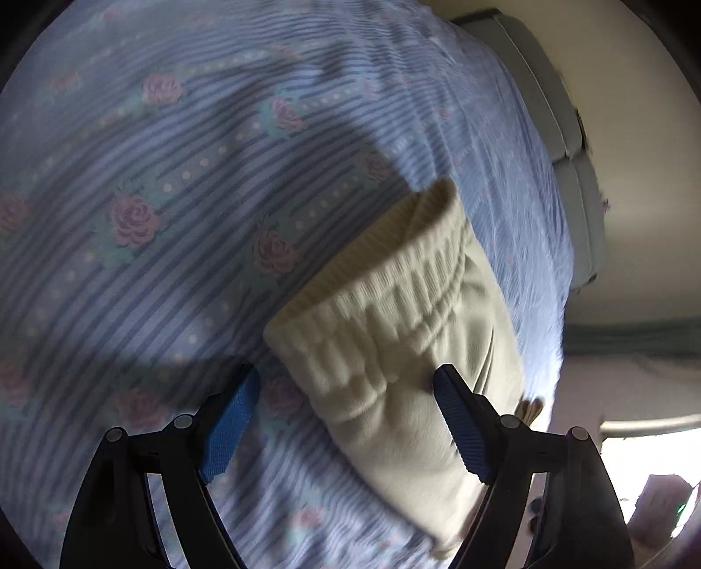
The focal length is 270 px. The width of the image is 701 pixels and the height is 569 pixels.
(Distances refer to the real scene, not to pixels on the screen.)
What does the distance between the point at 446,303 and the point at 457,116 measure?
284 mm

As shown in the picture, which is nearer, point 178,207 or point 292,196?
point 178,207

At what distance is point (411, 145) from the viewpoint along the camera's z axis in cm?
18.2

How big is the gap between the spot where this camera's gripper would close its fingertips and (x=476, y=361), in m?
0.086

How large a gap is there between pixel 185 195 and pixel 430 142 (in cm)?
20.7

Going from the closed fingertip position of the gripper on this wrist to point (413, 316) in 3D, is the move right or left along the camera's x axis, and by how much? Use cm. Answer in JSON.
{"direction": "right", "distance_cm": 3.0}

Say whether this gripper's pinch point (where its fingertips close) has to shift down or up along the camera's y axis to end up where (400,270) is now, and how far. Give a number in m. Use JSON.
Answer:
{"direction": "up", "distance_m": 0.046}

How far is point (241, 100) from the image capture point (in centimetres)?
10.1

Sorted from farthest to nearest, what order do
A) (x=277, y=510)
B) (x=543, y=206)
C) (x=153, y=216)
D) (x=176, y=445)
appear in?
(x=543, y=206)
(x=277, y=510)
(x=153, y=216)
(x=176, y=445)

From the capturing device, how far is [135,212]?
0.249ft

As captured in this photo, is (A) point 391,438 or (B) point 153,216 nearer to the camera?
(B) point 153,216

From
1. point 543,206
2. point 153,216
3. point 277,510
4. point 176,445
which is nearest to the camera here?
point 176,445

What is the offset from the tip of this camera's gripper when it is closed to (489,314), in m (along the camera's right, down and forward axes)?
(0.098, -0.024, 0.035)

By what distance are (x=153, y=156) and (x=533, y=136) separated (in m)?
1.350

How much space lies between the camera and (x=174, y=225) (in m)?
0.086

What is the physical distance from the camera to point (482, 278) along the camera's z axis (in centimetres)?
16.8

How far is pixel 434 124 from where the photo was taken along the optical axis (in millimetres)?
215

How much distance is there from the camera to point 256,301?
0.349ft

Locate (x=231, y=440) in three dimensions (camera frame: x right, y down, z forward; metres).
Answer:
(-0.039, 0.049, 0.077)

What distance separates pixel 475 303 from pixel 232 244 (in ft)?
0.456

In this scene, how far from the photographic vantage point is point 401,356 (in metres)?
0.112

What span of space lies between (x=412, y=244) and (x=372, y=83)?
0.507ft

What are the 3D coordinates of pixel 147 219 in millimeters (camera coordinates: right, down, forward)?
(-75, -30, 79)

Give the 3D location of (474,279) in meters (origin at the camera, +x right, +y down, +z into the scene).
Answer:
(0.081, -0.012, 0.155)

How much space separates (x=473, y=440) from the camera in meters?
0.070

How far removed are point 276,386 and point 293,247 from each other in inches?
2.44

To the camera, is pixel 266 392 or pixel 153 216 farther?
pixel 266 392
